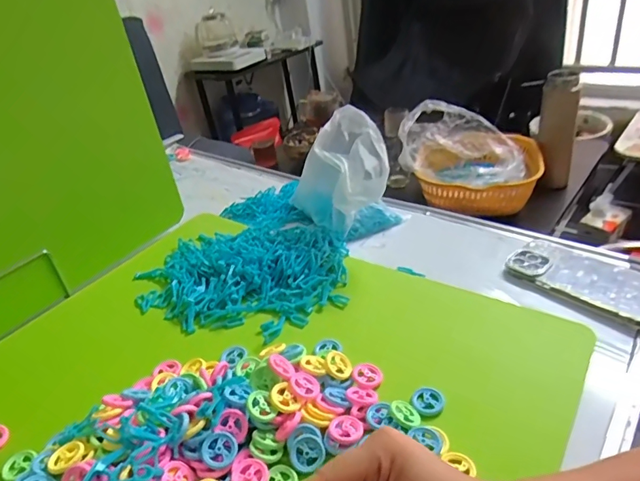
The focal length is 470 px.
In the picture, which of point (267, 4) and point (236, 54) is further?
point (267, 4)

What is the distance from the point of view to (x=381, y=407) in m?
0.423

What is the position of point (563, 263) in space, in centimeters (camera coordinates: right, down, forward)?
(28.8, 2.8, 55.7)

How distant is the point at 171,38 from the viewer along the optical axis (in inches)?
61.06

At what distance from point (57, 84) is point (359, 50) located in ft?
5.566

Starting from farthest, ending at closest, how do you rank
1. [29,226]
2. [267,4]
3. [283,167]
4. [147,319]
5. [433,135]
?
[267,4] → [283,167] → [433,135] → [29,226] → [147,319]

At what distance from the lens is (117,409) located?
43.2cm

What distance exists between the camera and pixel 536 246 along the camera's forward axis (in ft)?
1.920

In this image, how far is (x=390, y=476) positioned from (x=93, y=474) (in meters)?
0.240

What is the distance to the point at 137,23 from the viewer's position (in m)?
1.431

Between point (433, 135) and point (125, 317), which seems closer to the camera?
point (125, 317)

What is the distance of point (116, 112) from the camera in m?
0.665

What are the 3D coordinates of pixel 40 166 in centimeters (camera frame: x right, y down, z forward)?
(-41.3, -11.0, 69.4)

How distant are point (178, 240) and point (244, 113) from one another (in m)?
1.071

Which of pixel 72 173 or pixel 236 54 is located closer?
pixel 72 173

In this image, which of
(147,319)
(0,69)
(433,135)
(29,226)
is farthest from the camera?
(433,135)

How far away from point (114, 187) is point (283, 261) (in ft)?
1.023

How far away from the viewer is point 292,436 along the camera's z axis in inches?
16.12

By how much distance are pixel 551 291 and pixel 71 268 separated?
2.269 ft

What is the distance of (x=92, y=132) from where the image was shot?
68.3 centimetres

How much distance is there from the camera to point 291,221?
724mm

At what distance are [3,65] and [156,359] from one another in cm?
46.0

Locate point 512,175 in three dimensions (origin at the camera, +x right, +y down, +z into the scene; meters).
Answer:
(0.314, -0.106, 0.769)
